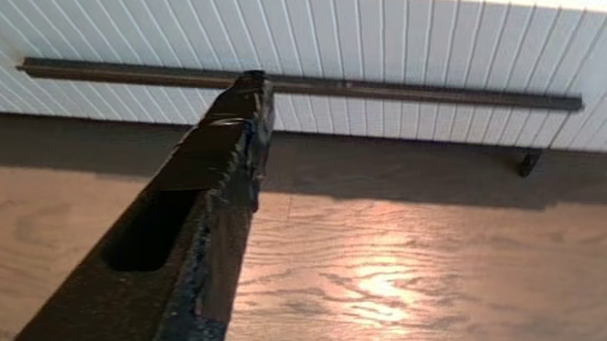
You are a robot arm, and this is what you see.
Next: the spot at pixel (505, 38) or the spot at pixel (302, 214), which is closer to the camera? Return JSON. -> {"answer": "spot at pixel (505, 38)"}
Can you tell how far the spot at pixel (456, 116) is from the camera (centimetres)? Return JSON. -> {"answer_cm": 65.4}
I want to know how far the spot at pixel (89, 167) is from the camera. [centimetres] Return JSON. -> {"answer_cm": 92.3}
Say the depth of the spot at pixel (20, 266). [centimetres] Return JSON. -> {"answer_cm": 88.1}
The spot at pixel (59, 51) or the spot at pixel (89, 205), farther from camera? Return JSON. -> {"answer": "spot at pixel (89, 205)"}
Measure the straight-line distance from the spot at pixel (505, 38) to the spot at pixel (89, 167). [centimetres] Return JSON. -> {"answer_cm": 64.9}
